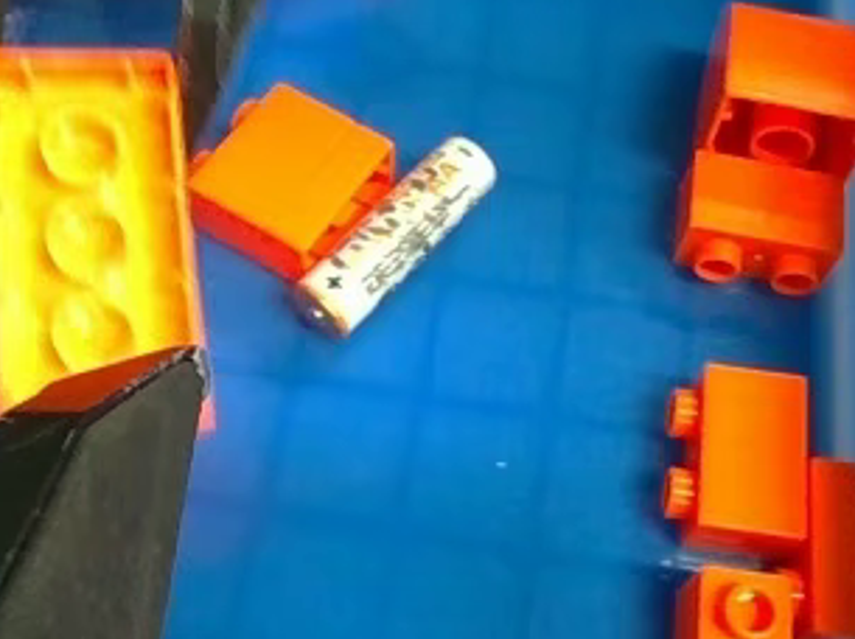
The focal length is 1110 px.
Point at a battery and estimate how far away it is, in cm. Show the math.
Location: (346, 287)
Edges: (310, 321), (480, 151)
Size in the image = √((480 - 310)² + (321 - 151)²) = 240 px
Actual size ≈ 4.5 cm
Depth = focal length × actual size / size in the image = 1110 × 4.5 / 240 = 20.8 cm
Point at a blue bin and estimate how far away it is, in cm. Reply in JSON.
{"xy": [424, 536], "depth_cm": 19.0}
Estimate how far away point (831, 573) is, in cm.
17.6
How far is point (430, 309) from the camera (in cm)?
20.8
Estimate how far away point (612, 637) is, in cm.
18.3
